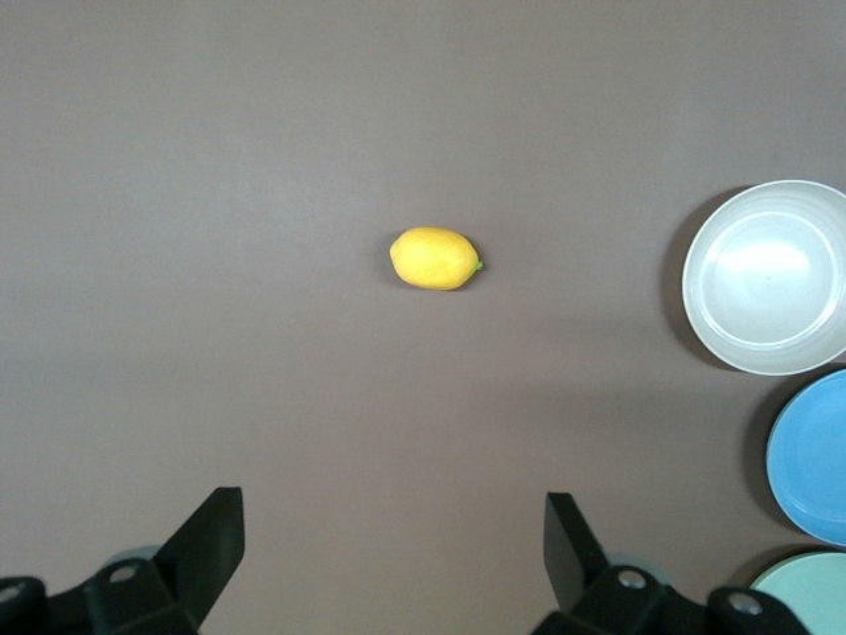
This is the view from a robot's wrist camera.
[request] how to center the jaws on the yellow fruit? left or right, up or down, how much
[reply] Right: 0.013 m, up: 0.096 m.
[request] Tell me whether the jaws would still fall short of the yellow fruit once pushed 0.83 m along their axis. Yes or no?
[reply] No.
